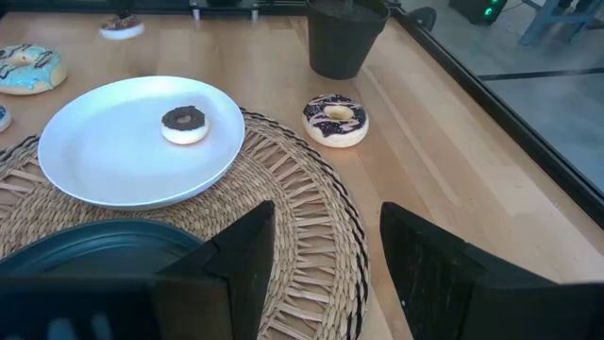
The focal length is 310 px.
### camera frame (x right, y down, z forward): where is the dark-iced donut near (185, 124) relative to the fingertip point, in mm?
-137, -69, 222

